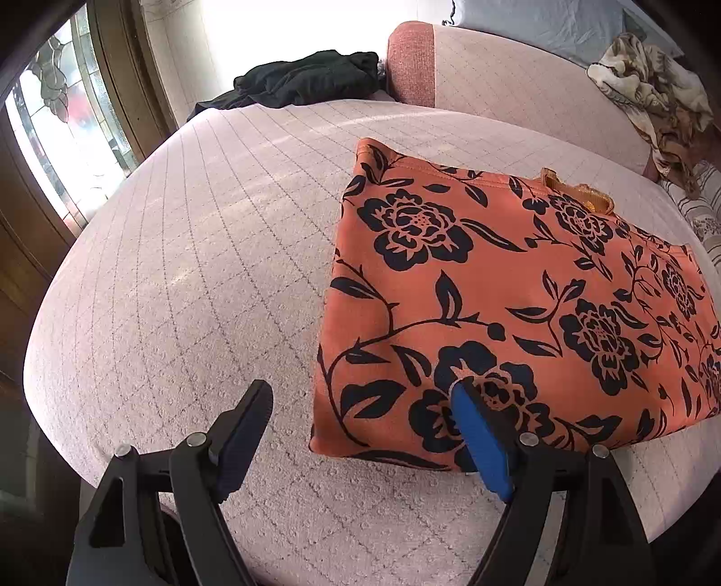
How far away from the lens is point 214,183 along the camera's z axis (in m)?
0.284

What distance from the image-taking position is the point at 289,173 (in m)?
0.275

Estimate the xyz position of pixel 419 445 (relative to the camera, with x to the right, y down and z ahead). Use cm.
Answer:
(2.6, 5.9, 10.7)

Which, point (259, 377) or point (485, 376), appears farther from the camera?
point (259, 377)

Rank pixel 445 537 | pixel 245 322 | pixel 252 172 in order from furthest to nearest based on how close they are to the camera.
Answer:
pixel 252 172 → pixel 245 322 → pixel 445 537

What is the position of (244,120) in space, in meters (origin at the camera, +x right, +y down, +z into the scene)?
(-0.223, -0.364, 0.408)

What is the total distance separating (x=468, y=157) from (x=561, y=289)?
231 millimetres

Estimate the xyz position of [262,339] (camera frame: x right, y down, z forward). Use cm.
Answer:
(-6.0, 1.9, 16.2)

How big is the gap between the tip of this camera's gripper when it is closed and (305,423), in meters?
0.039

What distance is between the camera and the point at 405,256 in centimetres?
16.6

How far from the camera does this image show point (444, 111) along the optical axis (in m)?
0.429

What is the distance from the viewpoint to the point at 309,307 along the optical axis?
0.176m

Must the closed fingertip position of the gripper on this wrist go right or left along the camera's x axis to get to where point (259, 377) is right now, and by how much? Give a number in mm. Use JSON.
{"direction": "left", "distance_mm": 58}

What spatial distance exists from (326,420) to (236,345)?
85 millimetres

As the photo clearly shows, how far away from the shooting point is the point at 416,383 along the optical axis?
0.124 m

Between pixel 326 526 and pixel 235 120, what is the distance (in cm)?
62.2

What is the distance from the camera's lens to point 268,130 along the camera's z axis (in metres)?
0.372

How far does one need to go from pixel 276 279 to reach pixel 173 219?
18.3 centimetres

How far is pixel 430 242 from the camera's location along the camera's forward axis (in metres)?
0.169

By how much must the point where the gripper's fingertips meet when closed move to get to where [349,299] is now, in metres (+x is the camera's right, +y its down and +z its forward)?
(-0.005, -0.040, 0.015)

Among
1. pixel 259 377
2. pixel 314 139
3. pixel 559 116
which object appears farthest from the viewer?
pixel 559 116

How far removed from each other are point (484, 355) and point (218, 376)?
15.1cm

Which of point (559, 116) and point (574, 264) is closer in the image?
point (574, 264)

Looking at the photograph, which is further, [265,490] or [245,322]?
[245,322]

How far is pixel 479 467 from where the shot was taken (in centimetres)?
7.6

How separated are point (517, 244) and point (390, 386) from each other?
13.7cm

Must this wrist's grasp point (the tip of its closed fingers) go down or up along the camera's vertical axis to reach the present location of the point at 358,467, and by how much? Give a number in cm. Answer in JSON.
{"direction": "down", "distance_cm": 4.5}
